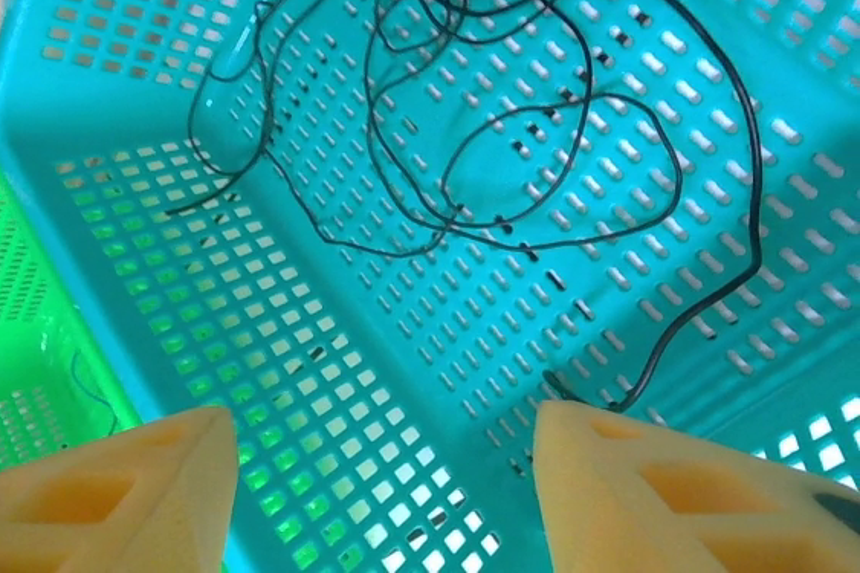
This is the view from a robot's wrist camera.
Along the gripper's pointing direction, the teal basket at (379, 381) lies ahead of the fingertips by 145 millimetres.
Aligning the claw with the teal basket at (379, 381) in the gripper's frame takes 1 millimetre right and 120 millimetres down.
